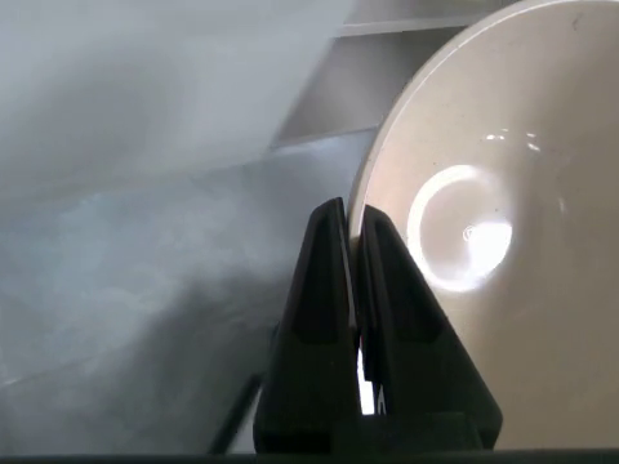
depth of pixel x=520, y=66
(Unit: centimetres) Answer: 13.8 centimetres
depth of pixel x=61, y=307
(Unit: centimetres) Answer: 62.9 centimetres
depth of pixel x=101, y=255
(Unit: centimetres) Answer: 65.4 centimetres
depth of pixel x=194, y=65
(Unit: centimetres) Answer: 32.1 centimetres
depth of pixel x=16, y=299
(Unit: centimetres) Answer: 61.2 centimetres
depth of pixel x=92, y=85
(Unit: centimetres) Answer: 30.4 centimetres
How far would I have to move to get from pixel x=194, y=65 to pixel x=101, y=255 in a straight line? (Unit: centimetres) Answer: 43.9 centimetres
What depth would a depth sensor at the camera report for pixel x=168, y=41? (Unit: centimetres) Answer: 28.2 centimetres
